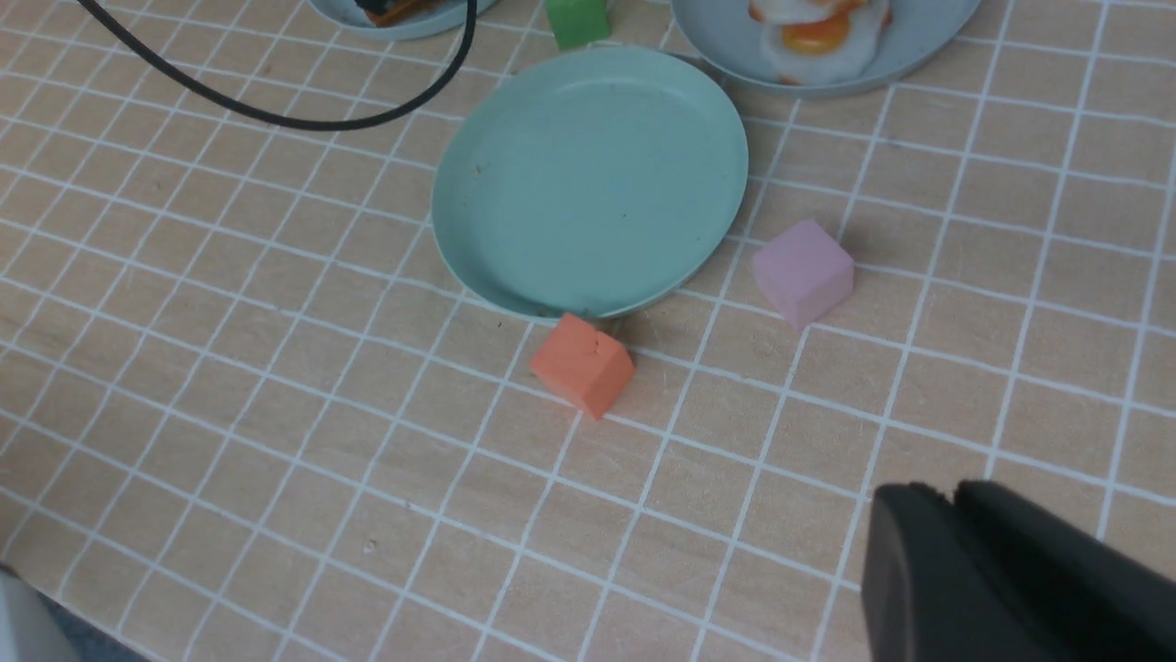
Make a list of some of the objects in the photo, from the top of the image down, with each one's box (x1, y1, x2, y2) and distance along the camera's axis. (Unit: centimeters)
fried egg toy: [761, 0, 890, 85]; 48.6 cm
light green plate: [432, 48, 748, 318]; 49.5 cm
purple block: [752, 220, 854, 330]; 40.3 cm
orange block: [530, 314, 635, 419]; 41.0 cm

